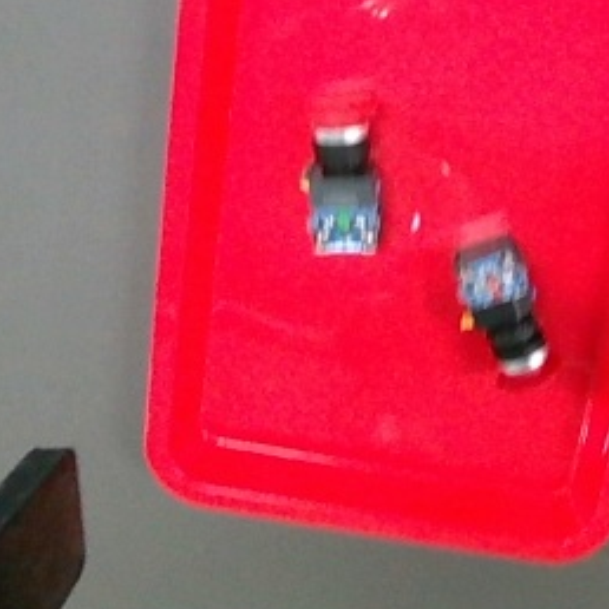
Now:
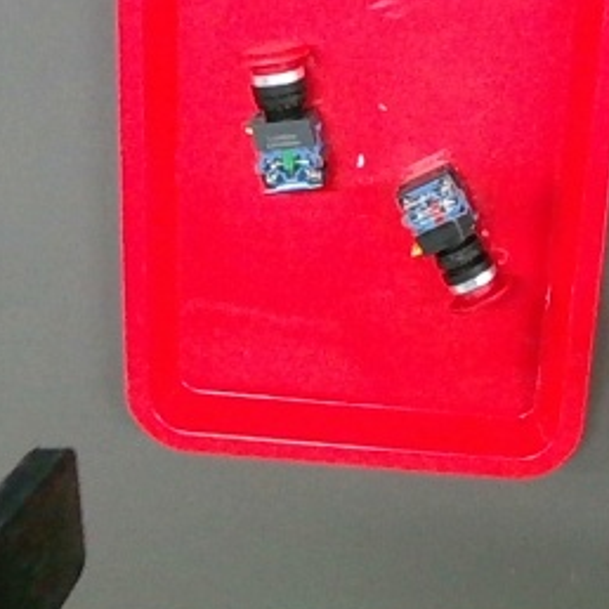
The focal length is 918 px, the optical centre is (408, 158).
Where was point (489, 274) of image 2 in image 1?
[541, 355]
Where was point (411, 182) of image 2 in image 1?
[470, 250]
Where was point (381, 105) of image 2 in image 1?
[445, 166]
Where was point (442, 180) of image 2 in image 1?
[504, 253]
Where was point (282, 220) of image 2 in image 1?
[328, 278]
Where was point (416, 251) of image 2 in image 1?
[467, 323]
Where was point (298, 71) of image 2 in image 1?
[362, 127]
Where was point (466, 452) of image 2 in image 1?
[496, 530]
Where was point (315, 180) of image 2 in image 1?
[368, 242]
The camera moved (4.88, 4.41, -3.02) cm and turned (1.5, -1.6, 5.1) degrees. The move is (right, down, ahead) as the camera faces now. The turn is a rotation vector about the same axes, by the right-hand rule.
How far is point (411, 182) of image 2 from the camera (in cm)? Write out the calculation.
Same point in image 1: (470, 250)
Lens distortion: small
Corrected for the turn = (470, 250) rotated by (-1.5, 1.6, -5.1) degrees = (505, 268)
Disparity in x = 505 - 411 = 94 px
Pixels from centre = 505 - 408 = 97 px
Depth = (focal length · move right - pixels from centre · move ahead) / disparity = (918 · 4.88 - 97 · (-3.02)) / 94 = (4479.84 - (-292.94)) / 94 = 4772.78 / 94 = 50.8 cm
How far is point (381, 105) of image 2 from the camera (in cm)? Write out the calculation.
Same point in image 1: (445, 166)
Lens distortion: small
Corrected for the turn = (445, 166) rotated by (-1.5, 1.6, -5.1) degrees = (472, 186)
Disparity in x = 472 - 381 = 91 px
Pixels from centre = 472 - 408 = 64 px
Depth = (focal length · move right - pixels from centre · move ahead) / disparity = (918 · 4.88 - 64 · (-3.02)) / 91 = (4479.84 - (-193.28)) / 91 = 4673.12 / 91 = 51.4 cm
